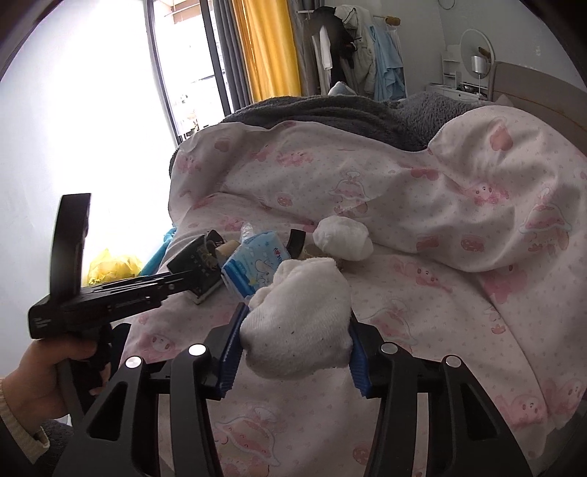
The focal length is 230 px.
> To slip past the yellow plastic bag at (106, 269) without contact, should the gripper travel along the left or right part of the frame?
right
> Suppose a leash fixed at the camera lets a toy go as far as the blue packet at (249, 269) at most. Could the toy get to the white sock at (294, 332)?
yes
